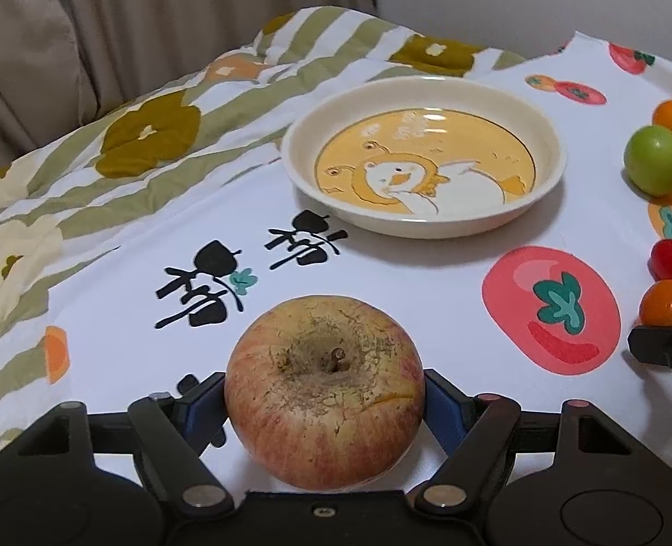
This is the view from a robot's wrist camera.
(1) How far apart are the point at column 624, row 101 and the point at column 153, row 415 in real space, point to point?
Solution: 491 mm
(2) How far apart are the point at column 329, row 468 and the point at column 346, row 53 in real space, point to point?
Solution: 1052 mm
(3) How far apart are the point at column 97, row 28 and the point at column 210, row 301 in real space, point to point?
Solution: 1095 mm
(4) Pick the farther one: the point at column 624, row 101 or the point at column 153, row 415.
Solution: The point at column 624, row 101
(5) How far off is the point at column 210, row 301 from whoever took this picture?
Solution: 233 mm
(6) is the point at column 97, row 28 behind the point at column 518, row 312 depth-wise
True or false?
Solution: True
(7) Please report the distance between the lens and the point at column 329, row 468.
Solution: 106 mm
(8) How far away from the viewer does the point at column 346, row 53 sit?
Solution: 951 mm
